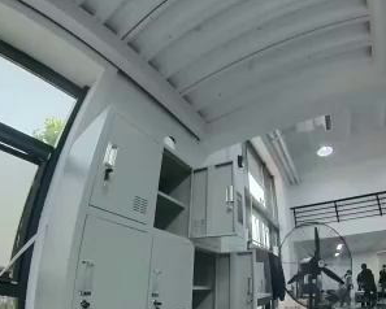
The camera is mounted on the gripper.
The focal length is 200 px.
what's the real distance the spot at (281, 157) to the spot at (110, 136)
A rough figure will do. ~20ft
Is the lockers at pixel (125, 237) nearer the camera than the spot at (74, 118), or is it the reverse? The lockers at pixel (125, 237)
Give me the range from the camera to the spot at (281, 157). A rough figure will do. ~19ft
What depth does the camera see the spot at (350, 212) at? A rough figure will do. ~16ft
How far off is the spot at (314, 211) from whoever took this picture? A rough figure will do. ~18ft
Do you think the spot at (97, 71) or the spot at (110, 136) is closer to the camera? The spot at (110, 136)
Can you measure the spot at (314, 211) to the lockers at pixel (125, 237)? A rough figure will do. ~21ft
